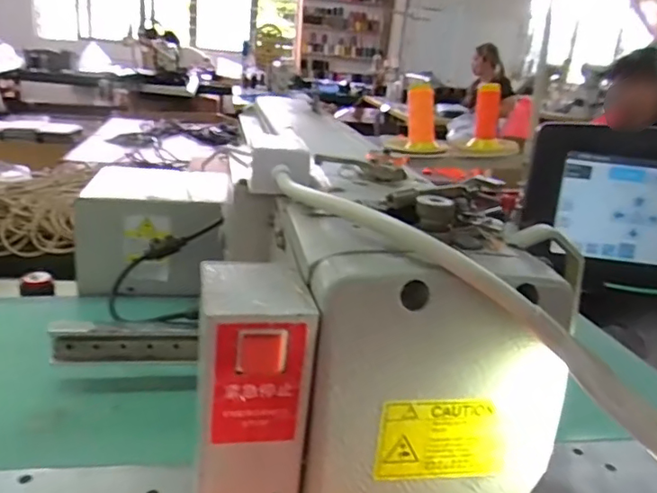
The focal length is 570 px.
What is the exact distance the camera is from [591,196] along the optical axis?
0.472 m

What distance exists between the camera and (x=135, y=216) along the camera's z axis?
2.318 feet

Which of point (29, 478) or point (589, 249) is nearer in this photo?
point (29, 478)

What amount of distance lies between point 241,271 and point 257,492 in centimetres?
9.6

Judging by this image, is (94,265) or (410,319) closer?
(410,319)

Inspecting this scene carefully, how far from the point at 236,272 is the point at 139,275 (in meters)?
0.531

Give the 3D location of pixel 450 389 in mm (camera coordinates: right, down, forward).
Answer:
(51, 60, 236)

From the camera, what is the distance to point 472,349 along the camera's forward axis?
234 millimetres

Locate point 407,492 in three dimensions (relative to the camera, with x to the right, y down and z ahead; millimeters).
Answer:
(34, 107, 246)

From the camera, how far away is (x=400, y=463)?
0.240 m

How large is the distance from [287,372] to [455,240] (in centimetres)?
9.8

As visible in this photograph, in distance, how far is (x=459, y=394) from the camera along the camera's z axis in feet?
0.778

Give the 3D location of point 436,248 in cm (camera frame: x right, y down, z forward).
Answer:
(4.3, 0.1, 22.7)

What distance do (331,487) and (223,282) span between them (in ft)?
0.317

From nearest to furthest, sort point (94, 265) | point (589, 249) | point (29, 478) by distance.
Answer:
point (29, 478) → point (589, 249) → point (94, 265)

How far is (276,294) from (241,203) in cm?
14.8

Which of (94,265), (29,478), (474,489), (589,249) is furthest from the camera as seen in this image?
(94,265)

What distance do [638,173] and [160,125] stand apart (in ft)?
5.955

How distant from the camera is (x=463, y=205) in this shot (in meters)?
0.269

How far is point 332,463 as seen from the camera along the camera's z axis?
0.232 m

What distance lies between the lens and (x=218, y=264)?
247mm

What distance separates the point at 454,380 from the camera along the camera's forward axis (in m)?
0.236

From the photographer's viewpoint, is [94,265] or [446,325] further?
[94,265]
